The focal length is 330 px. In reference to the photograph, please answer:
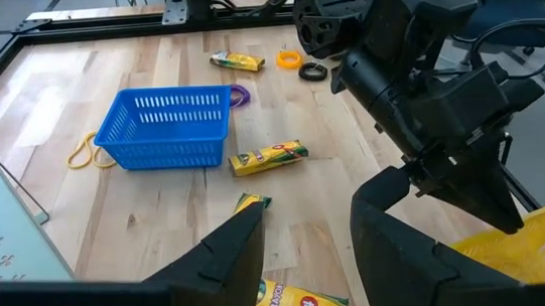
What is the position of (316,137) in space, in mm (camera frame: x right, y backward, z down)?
(63, -460, -22)

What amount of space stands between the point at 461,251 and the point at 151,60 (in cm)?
58.3

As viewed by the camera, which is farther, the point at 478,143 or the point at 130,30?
the point at 130,30

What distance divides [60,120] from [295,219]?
39.0 centimetres

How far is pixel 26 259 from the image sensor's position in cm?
16.9

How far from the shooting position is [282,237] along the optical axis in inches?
13.67

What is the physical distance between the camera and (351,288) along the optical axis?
1.001 feet

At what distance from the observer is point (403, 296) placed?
71mm

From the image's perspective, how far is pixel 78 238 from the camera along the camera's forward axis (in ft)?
1.149

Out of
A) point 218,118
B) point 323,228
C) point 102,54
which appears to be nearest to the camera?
point 323,228

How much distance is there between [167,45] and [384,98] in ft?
1.701

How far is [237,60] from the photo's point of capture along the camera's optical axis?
1.926 ft

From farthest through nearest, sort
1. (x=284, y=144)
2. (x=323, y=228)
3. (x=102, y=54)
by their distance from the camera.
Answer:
(x=102, y=54)
(x=284, y=144)
(x=323, y=228)

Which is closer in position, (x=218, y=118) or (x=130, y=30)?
(x=218, y=118)

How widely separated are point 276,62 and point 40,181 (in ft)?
1.351

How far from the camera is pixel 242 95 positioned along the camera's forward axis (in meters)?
0.533

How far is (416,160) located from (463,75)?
0.076 meters

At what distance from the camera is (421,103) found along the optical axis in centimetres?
25.3

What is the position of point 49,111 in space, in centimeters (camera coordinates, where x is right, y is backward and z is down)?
(-34.5, -51.2, -6.5)

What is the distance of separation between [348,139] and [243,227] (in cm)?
39.1

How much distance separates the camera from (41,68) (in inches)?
23.82

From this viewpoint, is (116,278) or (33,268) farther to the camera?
(116,278)

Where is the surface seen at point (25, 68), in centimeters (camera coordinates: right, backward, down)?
(-45.2, -60.5, -15.4)
